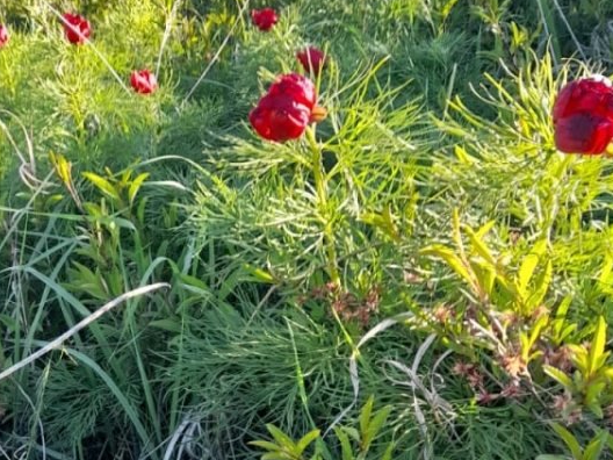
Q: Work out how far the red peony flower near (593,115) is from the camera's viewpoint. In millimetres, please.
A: 726 mm.
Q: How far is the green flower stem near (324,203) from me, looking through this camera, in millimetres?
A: 907 mm.
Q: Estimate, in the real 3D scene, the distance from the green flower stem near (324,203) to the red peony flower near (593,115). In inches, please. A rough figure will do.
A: 10 in.
